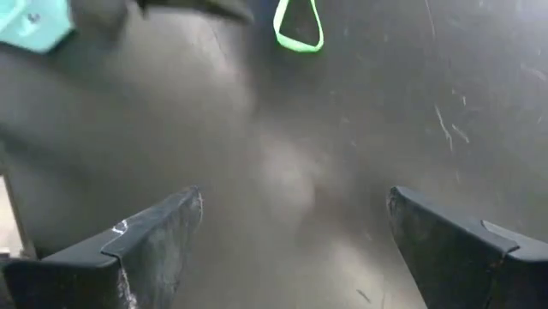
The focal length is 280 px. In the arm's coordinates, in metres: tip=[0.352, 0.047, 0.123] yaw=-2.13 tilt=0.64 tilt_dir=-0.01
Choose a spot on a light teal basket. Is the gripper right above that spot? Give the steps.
Light teal basket: pixel (37, 24)
Going straight down, the gripper lands at: (343, 202)
Gap right in the image ~ -0.333 m
Gap up in the image ~ 0.204 m
Image right, in the arm's axes = (cos(yaw), sin(yaw)) = (cos(-2.13), sin(-2.13)) = (-0.531, -0.848)
Image up, in the arm's axes = (-sin(yaw), cos(yaw)) = (0.848, -0.531)
Move = gap right * image right + gap up * image up = -0.333 * (-0.531, -0.848) + 0.204 * (0.848, -0.531) = (0.350, 0.174) m
Target = tip + move = (0.352, 0.047) + (0.350, 0.174) = (0.702, 0.221) m
Length of the move = sqrt(0.350**2 + 0.174**2) = 0.391 m
Lined up (within 0.02 m)? 0.391 >= 0.02, so no
